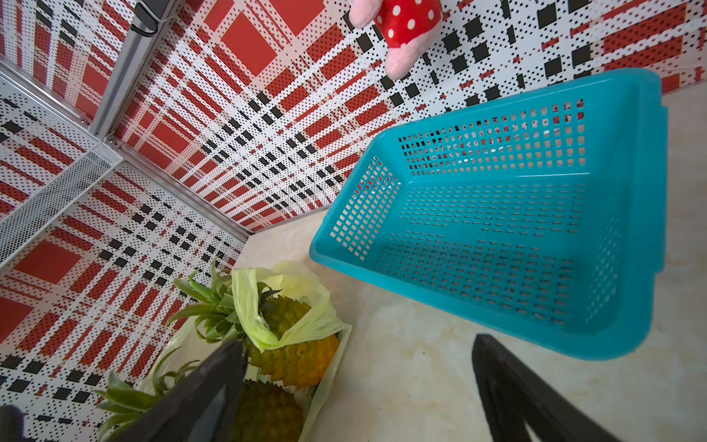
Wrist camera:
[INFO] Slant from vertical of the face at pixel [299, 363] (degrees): 5
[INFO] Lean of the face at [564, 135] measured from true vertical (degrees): 11
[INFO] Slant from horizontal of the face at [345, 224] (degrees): 78
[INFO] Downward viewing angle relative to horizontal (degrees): 35
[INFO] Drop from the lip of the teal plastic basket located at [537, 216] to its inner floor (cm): 10.3
